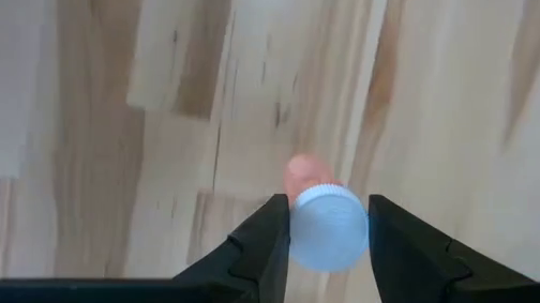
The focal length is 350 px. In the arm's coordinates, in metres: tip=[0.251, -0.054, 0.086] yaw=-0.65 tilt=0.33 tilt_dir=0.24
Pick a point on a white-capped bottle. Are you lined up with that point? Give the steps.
White-capped bottle: at (327, 227)
Spot straight below the gripper: (321, 200)
Offset right in the image ≈ 0.002 m
Offset up in the image ≈ -0.010 m
Image right, in the arm's axes = (cos(yaw), sin(yaw)) = (cos(-0.65), sin(-0.65)) = (0.796, -0.605)
Image up, in the arm's axes = (-sin(yaw), cos(yaw)) = (0.605, 0.796)
Move = offset right · image right + offset up · image up = 0.002 · (0.796, -0.605) + (-0.010) · (0.605, 0.796) = (-0.004, -0.009) m
Goal = tip + move = (0.251, -0.054) + (-0.004, -0.009) = (0.247, -0.063) m
Distance to move = √((-0.004)² + (-0.009)²) = 0.010 m
Lined up (within 0.02 m)? 0.010 < 0.02, so yes
